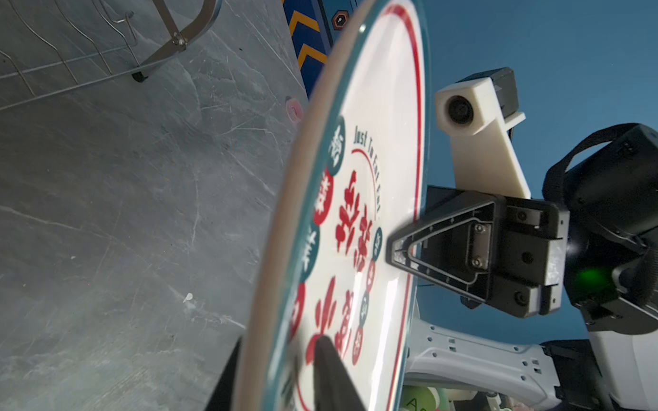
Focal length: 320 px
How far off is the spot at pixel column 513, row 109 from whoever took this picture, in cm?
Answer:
~23.4 cm
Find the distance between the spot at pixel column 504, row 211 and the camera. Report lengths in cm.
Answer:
~23.2 cm
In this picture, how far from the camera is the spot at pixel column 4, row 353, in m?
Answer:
~0.200 m
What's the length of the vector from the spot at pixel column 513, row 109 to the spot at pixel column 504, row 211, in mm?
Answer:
~66 mm
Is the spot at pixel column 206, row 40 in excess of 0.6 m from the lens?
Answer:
no
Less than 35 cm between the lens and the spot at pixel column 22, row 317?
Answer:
yes
